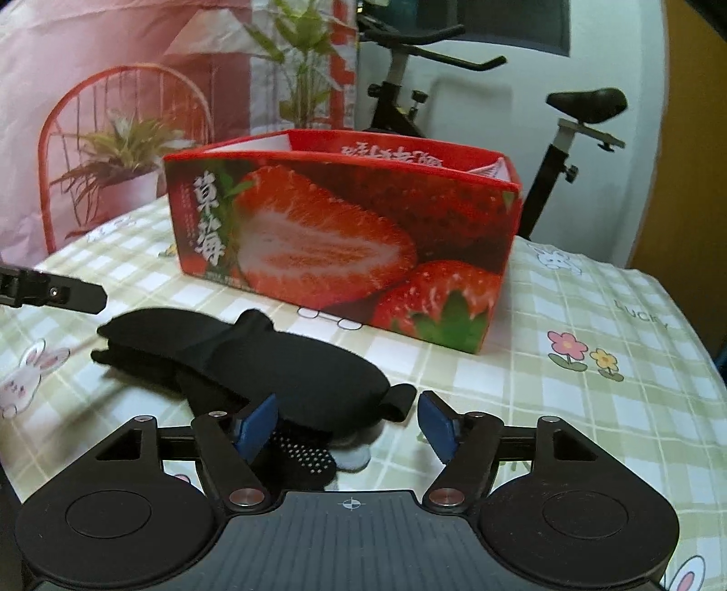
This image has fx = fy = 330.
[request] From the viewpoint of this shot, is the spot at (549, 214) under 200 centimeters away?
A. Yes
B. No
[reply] A
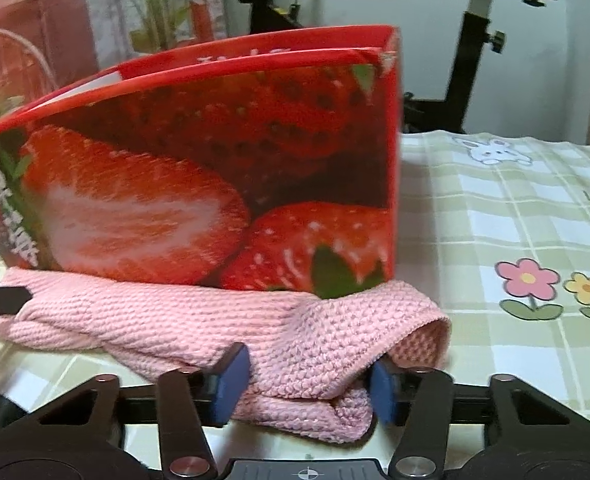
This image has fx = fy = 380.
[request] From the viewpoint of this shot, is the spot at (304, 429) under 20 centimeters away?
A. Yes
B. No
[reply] A
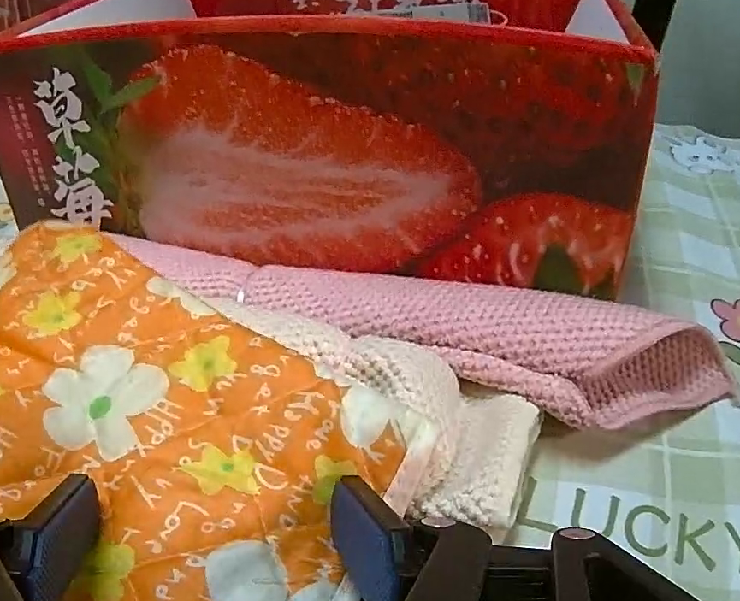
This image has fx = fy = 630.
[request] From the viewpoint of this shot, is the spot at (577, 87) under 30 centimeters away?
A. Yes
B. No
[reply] A
